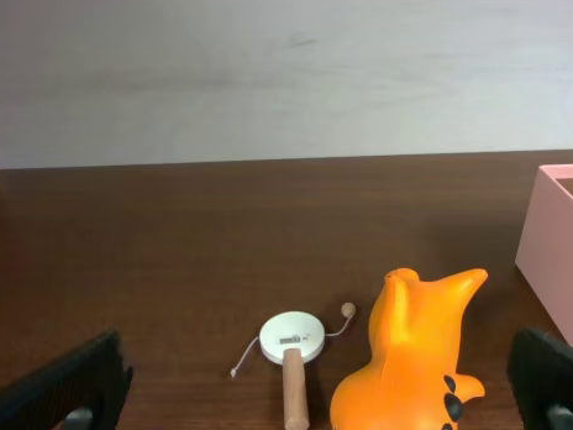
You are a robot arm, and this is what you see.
Query: remaining fingertip advance to the orange animal toy at (411, 349)? Round it.
Result: ~0.10m.
Query: remaining fingertip advance to the wooden handle at (295, 391)? Round it.
Result: ~0.11m.
Query: For alignment with the wooden handle at (295, 391), how much vertical motion in the tool frame does the gripper need? Round it.
Result: Down by 0.15m.
